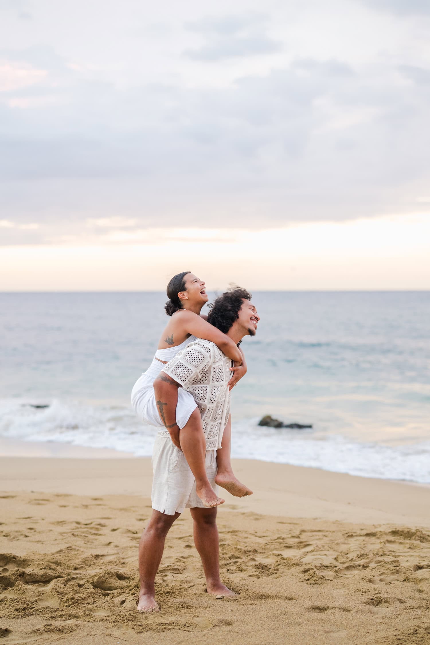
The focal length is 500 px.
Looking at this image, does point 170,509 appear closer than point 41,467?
Yes

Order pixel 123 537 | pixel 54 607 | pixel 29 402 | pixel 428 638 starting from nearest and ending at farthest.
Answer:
pixel 428 638 → pixel 54 607 → pixel 123 537 → pixel 29 402

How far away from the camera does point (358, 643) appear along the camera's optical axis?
249cm

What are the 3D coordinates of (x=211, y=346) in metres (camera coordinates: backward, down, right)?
(-2.98, 0.14, -0.02)

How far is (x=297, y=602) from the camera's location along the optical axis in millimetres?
3018

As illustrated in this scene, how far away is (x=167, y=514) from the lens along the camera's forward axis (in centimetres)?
300

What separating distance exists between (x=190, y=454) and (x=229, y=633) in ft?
3.08

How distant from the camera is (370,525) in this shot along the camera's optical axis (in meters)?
5.07

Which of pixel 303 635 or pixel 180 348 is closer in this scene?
pixel 303 635

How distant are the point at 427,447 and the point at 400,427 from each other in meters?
2.14

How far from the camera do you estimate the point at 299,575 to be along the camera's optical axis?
347cm

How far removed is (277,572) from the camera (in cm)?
359

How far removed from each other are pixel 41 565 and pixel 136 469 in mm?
4053

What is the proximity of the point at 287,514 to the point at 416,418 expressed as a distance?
7.71 m

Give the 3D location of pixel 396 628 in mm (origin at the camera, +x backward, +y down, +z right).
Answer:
(-2605, 1602, 947)

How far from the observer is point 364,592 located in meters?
3.13

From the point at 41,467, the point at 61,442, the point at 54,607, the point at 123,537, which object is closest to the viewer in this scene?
the point at 54,607

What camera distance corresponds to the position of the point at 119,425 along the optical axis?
11164mm

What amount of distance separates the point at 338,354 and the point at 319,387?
924cm

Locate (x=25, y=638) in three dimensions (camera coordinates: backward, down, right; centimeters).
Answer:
(-256, 163, -97)

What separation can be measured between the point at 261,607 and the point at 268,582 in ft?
1.39

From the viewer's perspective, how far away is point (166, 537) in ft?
15.4

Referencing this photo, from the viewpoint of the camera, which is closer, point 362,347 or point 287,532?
point 287,532
